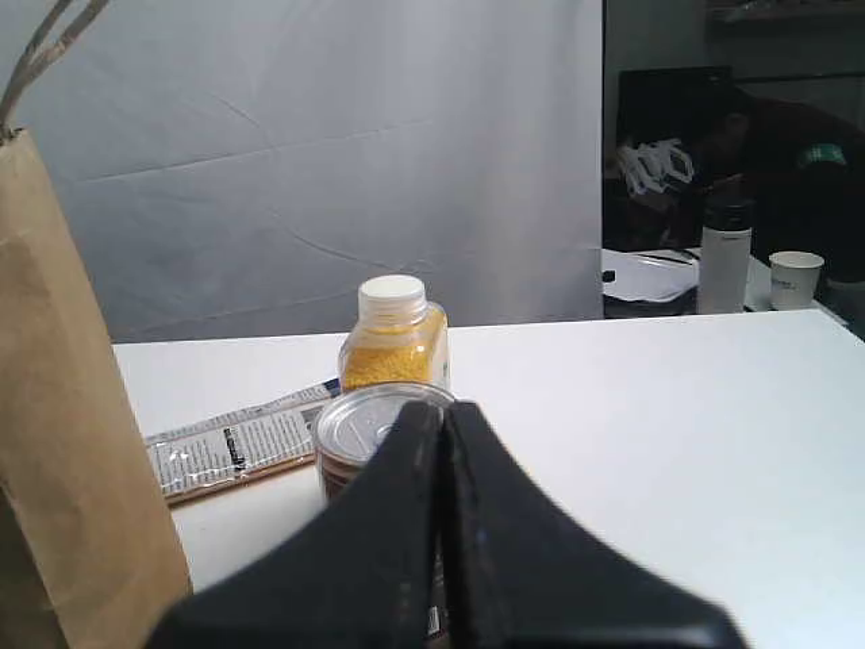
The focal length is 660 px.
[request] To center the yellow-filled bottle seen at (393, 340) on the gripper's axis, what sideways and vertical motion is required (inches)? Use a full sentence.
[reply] To line the gripper up with the yellow-filled bottle seen at (393, 340) in its own frame, it should move 0.8 in to the left and 3.3 in down.
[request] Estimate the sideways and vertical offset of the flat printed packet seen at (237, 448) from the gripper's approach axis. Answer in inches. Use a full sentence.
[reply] To line the gripper up with the flat printed packet seen at (237, 448) in its own frame, it should move 5.5 in to the left and 7.8 in down.
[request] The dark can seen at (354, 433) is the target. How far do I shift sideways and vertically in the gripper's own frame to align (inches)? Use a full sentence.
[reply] In the end effector's frame, pointing the fingers straight at the dark can seen at (354, 433) calls for a shift of 1.4 in to the left and 3.8 in down.
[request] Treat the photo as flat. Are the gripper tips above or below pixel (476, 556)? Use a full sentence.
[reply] In the photo, the gripper tips are above pixel (476, 556).
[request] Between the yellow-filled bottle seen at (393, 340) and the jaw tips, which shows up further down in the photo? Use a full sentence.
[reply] The jaw tips are further down in the photo.
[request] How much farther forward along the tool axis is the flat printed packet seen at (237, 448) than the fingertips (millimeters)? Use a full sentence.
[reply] Measured along the approach axis, the fingertips are short of the flat printed packet seen at (237, 448) by 319 mm.
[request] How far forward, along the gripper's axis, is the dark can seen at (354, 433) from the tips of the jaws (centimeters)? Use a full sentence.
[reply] The forward distance from the fingertips along the gripper's axis to the dark can seen at (354, 433) is 17.5 cm.
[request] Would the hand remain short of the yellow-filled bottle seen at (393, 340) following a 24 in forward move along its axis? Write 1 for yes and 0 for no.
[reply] 0
